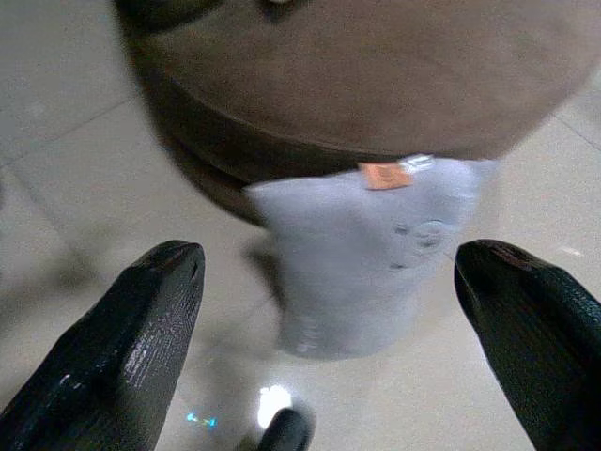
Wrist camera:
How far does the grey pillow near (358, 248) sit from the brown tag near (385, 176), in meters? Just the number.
0.09

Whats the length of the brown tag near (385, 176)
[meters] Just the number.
0.05

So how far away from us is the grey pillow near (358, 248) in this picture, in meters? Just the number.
0.45

